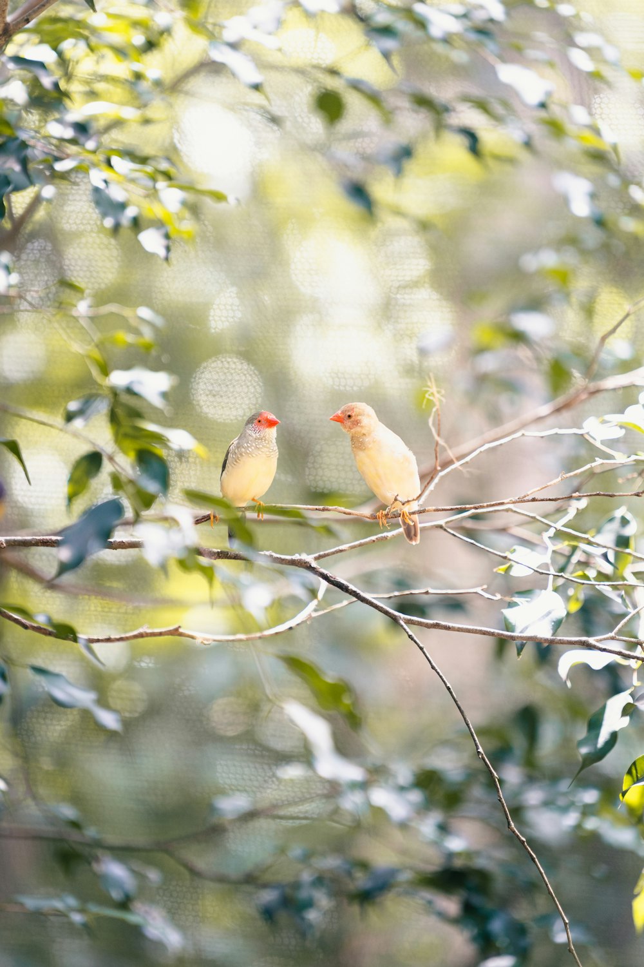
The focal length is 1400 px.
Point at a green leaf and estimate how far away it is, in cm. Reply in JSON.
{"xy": [76, 697], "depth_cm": 95.1}
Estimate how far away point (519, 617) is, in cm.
83.3
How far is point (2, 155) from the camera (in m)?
0.937
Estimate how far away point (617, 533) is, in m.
0.982
